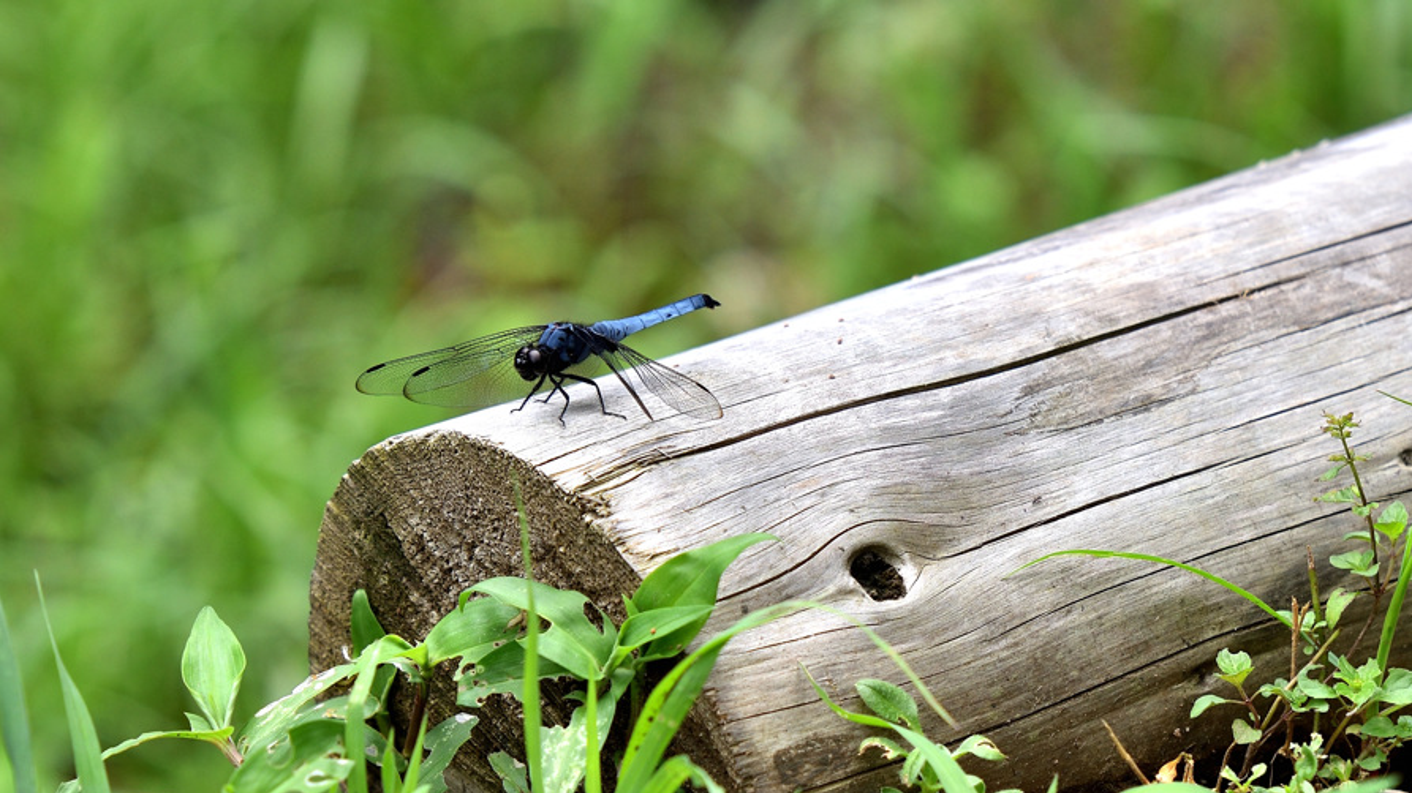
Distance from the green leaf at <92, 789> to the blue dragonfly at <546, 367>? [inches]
5.5 inches
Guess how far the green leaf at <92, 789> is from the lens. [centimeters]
29.8 centimeters
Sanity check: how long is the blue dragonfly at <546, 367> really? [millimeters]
80 millimeters
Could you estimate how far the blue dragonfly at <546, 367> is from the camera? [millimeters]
390 millimeters
